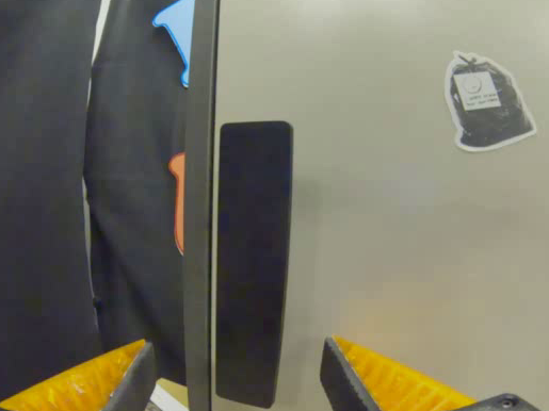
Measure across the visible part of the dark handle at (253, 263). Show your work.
Physical size ≈ 2.8 cm
Endpoints: (216, 262), (287, 265)
Size in pixels = √((287 − 216)² + (265 − 262)²) = 71 px
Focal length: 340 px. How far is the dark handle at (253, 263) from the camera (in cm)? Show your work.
Depth = focal length × physical size / size in pixels = 340 × 2.8 / 71 = 13.4 cm
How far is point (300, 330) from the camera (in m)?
0.16
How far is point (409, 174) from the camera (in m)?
0.13
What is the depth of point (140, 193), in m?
0.91
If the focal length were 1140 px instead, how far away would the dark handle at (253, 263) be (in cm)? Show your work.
Depth = focal length × physical size / size in pixels = 1140 × 2.8 / 71 = 45.0 cm
